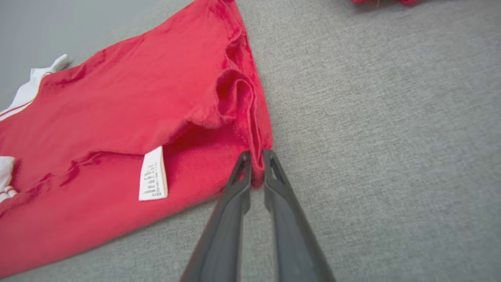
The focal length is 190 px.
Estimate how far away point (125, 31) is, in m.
0.274
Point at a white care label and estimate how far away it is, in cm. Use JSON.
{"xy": [154, 179], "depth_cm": 13.3}
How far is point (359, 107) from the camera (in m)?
0.129
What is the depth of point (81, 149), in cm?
18.0
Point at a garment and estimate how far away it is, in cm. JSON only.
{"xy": [166, 90], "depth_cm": 17.7}
